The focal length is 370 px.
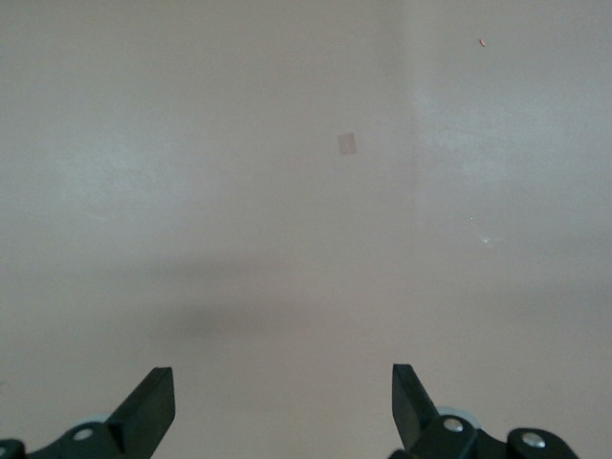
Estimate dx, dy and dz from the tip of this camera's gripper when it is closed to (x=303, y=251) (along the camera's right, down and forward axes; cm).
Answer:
(0.2, -3.6, 39.2)

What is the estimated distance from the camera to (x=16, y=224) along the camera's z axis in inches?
22.74

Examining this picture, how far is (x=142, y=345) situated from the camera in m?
0.59

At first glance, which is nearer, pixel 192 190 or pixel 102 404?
pixel 192 190

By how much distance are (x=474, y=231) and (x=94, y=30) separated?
2.074ft

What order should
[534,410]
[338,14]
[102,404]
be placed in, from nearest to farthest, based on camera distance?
[338,14], [534,410], [102,404]

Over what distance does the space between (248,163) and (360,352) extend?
0.33 meters

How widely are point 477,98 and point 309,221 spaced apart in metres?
0.30

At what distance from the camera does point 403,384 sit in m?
0.13

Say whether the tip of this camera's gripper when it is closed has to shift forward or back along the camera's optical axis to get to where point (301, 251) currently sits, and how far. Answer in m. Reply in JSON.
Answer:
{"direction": "forward", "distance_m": 0.393}

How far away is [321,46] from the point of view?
1.721 ft

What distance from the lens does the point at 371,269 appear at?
553 mm

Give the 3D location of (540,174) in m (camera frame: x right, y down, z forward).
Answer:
(0.331, -0.084, 0.525)

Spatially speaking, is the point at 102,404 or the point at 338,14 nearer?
the point at 338,14

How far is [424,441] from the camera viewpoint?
0.10 meters

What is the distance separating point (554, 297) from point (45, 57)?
835 mm

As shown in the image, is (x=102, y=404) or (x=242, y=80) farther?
(x=102, y=404)

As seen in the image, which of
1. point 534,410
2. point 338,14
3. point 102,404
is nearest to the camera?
point 338,14

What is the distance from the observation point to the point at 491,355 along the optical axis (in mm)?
556

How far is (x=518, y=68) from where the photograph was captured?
512 mm

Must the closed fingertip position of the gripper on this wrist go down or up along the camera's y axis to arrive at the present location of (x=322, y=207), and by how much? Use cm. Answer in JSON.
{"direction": "up", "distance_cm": 10.0}

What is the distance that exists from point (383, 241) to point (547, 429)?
1.263 feet

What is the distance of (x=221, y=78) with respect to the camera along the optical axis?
538 millimetres

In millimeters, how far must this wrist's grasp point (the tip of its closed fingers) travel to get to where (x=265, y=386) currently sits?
459

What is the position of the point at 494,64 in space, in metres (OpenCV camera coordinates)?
(0.260, -0.236, 0.514)

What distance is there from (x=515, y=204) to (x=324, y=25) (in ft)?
1.23

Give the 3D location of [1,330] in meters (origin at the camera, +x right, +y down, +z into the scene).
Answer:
(-0.499, 0.157, 0.597)
